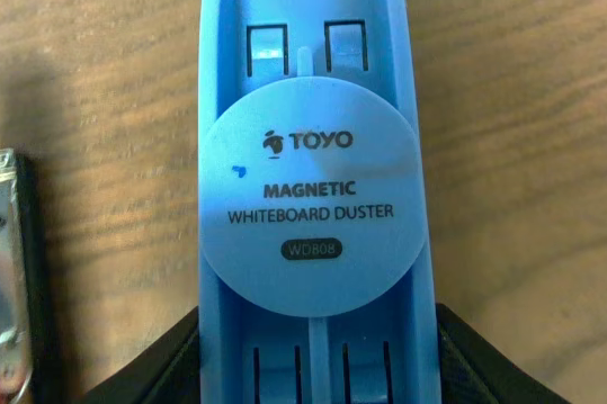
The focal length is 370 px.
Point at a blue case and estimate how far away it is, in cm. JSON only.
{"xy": [318, 329], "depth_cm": 7.6}
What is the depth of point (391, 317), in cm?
8.5
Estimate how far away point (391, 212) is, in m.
0.075
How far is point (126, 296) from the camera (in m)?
0.103
